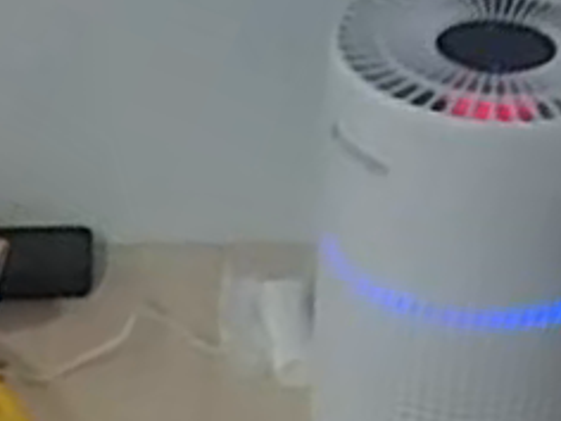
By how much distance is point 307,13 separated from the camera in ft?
4.302

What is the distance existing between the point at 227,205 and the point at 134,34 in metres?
0.338

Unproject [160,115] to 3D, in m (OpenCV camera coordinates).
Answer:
(-0.111, -0.088, 1.477)

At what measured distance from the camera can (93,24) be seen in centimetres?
132.8

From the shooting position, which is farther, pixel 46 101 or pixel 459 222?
pixel 46 101

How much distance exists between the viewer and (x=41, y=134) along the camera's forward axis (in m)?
1.511

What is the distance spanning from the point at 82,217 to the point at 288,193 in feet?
0.704

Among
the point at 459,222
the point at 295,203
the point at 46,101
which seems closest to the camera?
the point at 459,222

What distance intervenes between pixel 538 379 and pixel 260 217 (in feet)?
2.007

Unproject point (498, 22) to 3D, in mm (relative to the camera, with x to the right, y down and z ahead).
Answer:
(126, -109, 957)

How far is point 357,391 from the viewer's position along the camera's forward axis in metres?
1.115

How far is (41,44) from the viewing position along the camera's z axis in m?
1.358

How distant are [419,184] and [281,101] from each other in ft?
1.963

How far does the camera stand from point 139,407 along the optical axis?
3.589 ft

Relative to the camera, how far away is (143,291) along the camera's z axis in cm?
119.5

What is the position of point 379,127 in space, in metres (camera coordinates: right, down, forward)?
(0.053, -0.045, 0.871)

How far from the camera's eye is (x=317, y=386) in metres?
1.114

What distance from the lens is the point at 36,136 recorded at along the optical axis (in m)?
1.518

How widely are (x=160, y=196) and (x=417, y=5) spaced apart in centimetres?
70.1

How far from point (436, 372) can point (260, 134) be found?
0.456 meters

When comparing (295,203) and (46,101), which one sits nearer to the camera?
(46,101)

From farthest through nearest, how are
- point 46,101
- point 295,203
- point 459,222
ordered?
1. point 295,203
2. point 46,101
3. point 459,222
